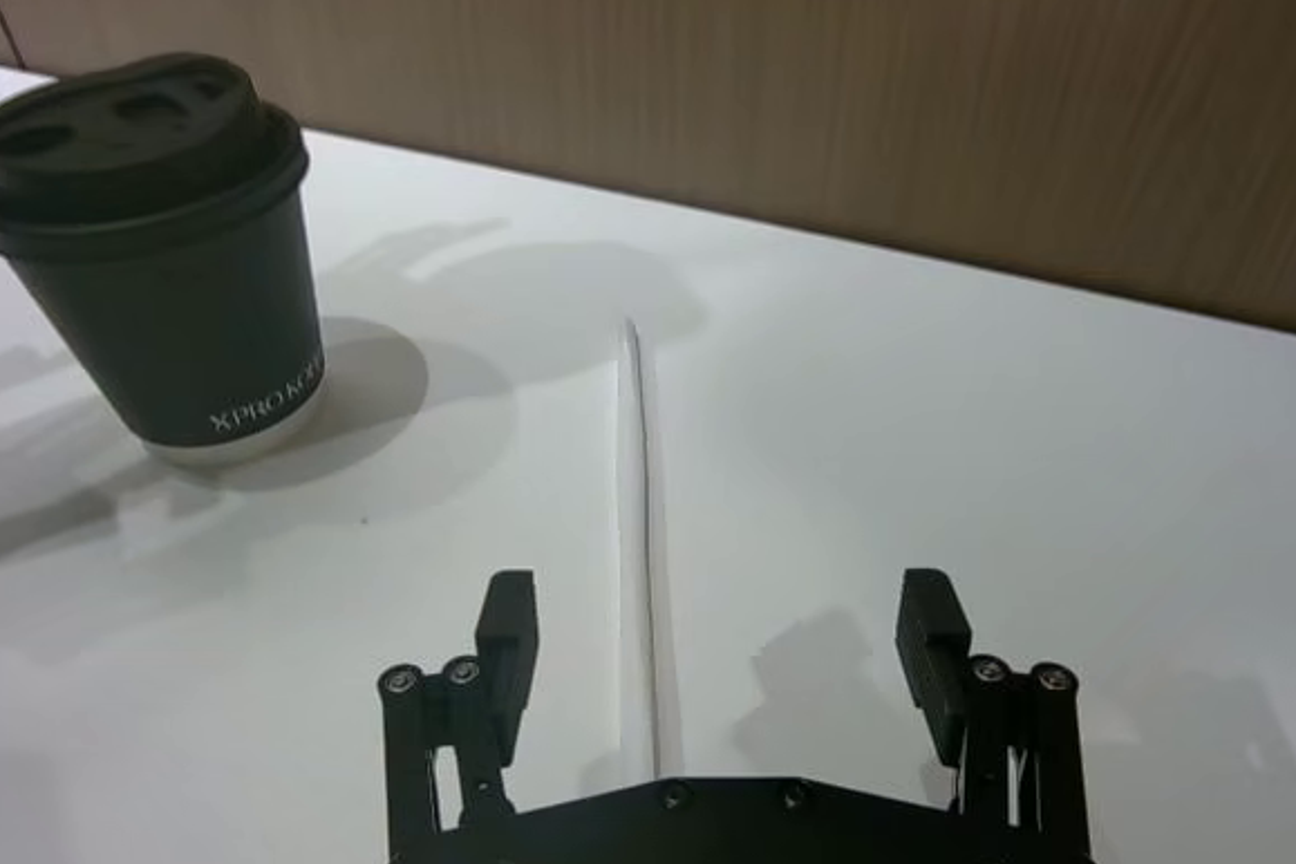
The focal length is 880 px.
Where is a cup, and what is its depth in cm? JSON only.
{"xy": [133, 191], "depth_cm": 21.5}
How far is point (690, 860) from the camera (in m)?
0.105
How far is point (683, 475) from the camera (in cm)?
28.7
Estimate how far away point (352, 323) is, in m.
0.349
